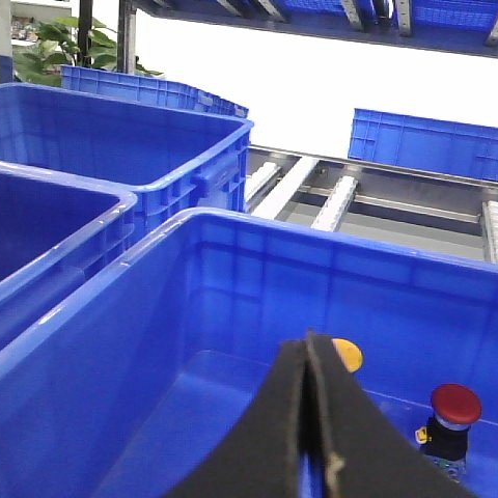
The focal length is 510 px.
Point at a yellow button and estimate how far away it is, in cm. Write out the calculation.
Location: (356, 358)
Opposite edges: (343, 339), (358, 368)
Apparent size = √((358 − 343)² + (368 − 339)²) = 33 px
Actual size ≈ 2.8 cm
Depth = focal length × actual size ÷ apparent size = 510 × 2.8 ÷ 33 = 43.3 cm
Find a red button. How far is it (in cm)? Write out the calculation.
Location: (455, 402)
Opposite edges: (432, 404), (480, 404)
Apparent size = 480 − 432 = 48 px
Actual size ≈ 3.6 cm
Depth = focal length × actual size ÷ apparent size = 510 × 3.6 ÷ 48 = 38.2 cm
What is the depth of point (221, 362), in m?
0.502
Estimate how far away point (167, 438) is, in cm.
42.2
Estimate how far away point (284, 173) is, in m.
1.014
